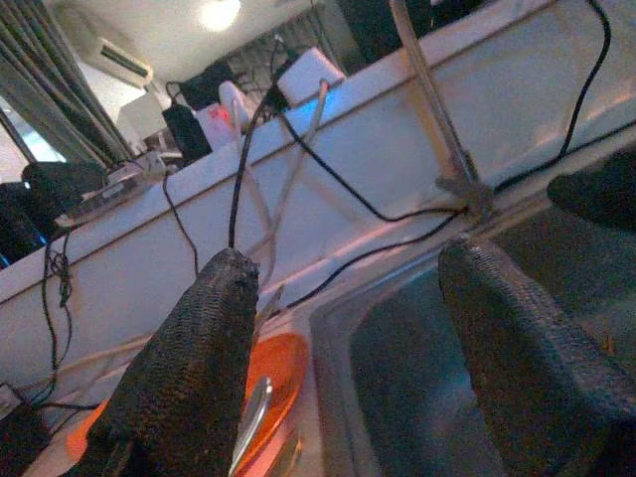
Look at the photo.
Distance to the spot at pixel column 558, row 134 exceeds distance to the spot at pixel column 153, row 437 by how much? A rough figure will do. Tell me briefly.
Around 47 cm deeper.
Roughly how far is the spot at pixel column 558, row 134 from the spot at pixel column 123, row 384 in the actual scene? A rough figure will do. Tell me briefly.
They're about 61 cm apart.
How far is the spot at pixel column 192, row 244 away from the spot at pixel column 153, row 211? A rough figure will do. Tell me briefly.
Around 6 cm, point to point.
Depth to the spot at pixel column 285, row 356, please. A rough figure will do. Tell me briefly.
I'd say 40 cm.
